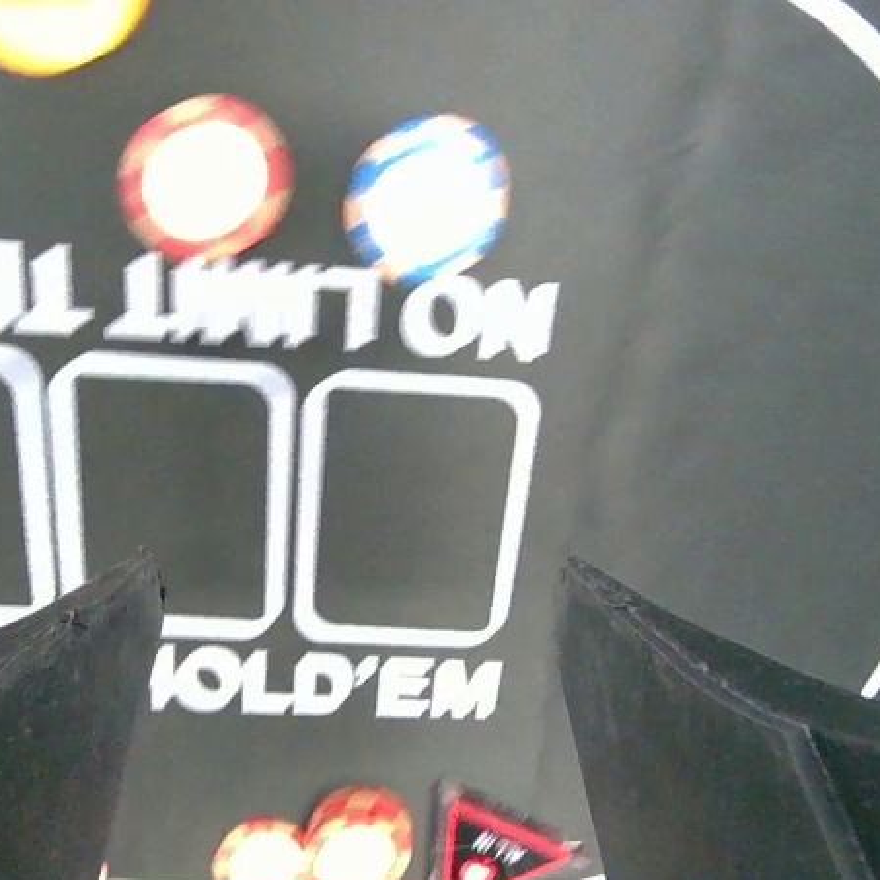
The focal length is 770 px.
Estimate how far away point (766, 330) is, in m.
0.24
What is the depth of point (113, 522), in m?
0.25
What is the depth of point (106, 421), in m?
0.24
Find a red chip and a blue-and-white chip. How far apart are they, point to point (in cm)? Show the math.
Red chip: at (205, 176), depth ≈ 20.1 cm
Blue-and-white chip: at (427, 195), depth ≈ 20.7 cm
Difference in the image plane ≈ 5.9 cm
Depth difference = 20.7 - 20.1 = 0.6 cm
Straight-line distance = sqrt(difference in the image plane^2 + depth difference^2) = sqrt(5.9^2 + 0.6^2) = 5.9 cm
